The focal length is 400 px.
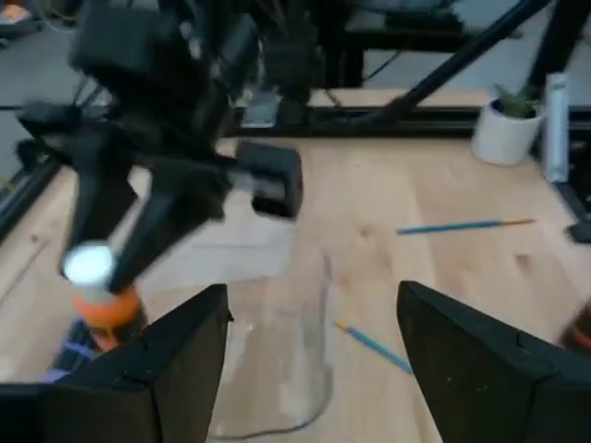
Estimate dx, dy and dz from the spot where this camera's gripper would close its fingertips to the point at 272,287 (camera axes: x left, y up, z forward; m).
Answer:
(0.029, -0.052, 0.324)

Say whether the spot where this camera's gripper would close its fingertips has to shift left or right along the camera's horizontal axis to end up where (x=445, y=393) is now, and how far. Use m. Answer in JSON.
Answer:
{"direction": "right", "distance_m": 0.027}

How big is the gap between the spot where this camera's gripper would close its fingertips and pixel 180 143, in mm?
153

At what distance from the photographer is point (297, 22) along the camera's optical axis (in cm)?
54.5

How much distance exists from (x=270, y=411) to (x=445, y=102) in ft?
1.956

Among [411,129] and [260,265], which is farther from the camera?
[411,129]

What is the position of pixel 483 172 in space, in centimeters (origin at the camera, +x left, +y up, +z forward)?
(-26.7, 6.9, 58.5)

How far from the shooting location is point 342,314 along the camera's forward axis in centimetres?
40.8

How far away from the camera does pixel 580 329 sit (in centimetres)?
35.4

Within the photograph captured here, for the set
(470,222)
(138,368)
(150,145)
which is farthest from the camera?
(470,222)

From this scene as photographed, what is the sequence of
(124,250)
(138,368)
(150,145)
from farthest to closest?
(150,145) → (124,250) → (138,368)

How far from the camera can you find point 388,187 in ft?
1.841

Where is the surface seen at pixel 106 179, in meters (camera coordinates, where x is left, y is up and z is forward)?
(0.109, 0.024, 0.222)

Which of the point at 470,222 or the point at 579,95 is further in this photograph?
the point at 579,95

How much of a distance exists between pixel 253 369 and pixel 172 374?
1.051ft

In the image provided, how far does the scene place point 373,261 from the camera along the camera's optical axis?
1.511 ft

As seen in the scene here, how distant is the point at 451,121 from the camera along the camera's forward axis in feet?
2.180

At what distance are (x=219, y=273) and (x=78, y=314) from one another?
0.513 feet

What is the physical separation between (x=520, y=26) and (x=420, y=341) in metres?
0.602

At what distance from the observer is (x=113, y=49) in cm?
17.9

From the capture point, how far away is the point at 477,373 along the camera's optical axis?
7.3 centimetres

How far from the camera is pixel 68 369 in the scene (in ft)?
1.075

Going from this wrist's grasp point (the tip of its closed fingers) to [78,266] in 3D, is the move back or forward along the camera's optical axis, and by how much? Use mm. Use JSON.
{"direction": "forward", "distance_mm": 87}

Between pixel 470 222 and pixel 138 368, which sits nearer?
pixel 138 368

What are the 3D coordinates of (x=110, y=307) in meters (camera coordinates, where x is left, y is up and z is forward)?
(0.104, -0.048, 0.217)

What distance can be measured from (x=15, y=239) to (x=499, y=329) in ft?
1.895

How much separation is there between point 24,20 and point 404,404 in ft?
15.824
